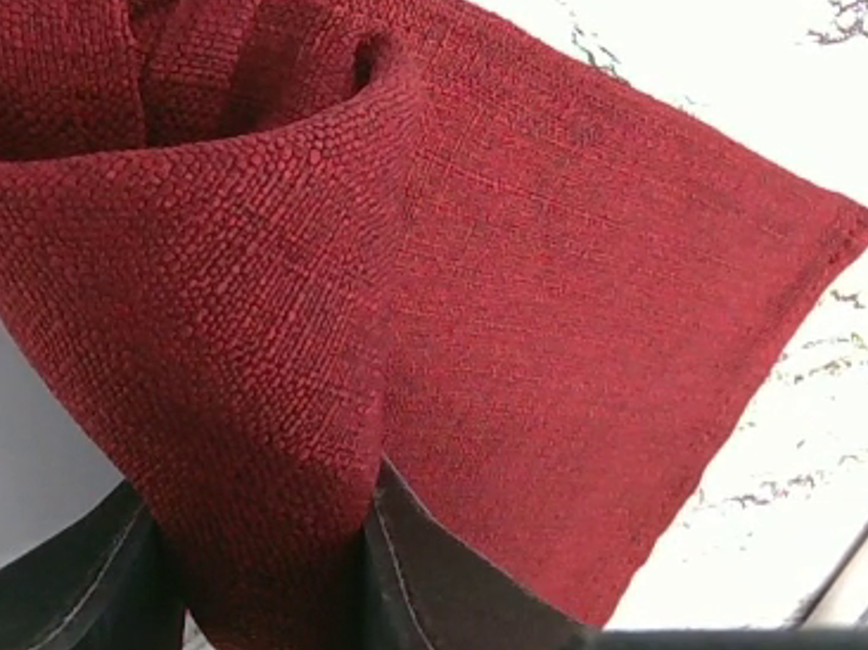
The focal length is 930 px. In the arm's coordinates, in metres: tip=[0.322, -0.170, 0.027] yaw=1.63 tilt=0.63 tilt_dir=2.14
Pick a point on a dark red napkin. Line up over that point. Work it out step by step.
Dark red napkin: pixel (300, 221)
Going straight down, the gripper lands at: (235, 430)
Gap right in the picture: about -0.007 m (measured parallel to the ground, though from here the point appears right of the landing spot)
Gap up in the picture: about 0.054 m
Picture right, in the arm's axes = (cos(yaw), sin(yaw)) = (cos(1.63), sin(1.63)) = (-0.059, 0.998)
Picture up, in the arm's axes = (-sin(yaw), cos(yaw)) = (-0.998, -0.059)
Move = gap right * picture right + gap up * picture up = -0.007 * (-0.059, 0.998) + 0.054 * (-0.998, -0.059) = (-0.053, -0.010) m
New position = tip + move = (0.322, -0.170) + (-0.053, -0.010) = (0.269, -0.180) m
Distance to move = sqrt((-0.053)^2 + (-0.010)^2) = 0.054 m
Lined up before moving (within 0.02 m)? 0.054 >= 0.02, so no
